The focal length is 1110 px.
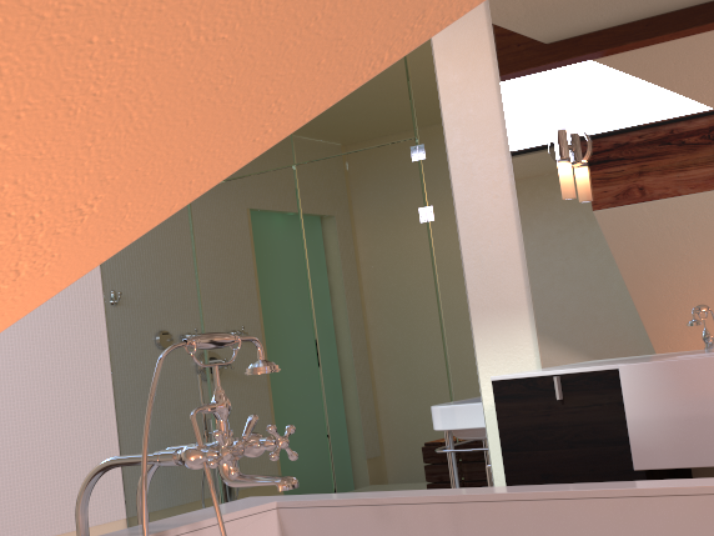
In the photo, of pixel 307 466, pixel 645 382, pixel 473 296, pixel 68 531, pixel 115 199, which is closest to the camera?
pixel 115 199

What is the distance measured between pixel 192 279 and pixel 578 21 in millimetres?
2847

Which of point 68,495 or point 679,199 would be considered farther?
point 68,495

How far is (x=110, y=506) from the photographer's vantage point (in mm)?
5821

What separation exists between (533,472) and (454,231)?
1.91m

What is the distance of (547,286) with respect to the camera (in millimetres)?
3375

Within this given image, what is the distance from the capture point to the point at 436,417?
3820mm

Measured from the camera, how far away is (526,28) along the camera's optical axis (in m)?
3.44

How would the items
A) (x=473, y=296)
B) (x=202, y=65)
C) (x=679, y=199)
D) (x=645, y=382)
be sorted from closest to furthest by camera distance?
(x=202, y=65) → (x=645, y=382) → (x=679, y=199) → (x=473, y=296)

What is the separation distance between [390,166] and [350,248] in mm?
420

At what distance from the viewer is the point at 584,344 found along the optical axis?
10.8 ft

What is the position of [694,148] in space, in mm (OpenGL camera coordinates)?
(971, 345, -3119)

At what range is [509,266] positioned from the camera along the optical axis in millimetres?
3463

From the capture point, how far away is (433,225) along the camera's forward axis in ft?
15.9

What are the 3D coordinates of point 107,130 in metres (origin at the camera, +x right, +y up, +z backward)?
(-0.17, 0.10, -0.78)

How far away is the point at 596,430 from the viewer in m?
2.90

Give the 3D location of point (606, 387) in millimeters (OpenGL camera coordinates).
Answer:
(658, -317, -2884)

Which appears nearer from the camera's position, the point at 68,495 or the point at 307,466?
the point at 307,466

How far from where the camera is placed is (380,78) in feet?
16.5

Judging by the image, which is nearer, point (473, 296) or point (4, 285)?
point (4, 285)

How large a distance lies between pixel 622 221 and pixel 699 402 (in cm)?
75

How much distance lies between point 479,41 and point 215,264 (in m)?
2.38

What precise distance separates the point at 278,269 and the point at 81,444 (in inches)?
55.5
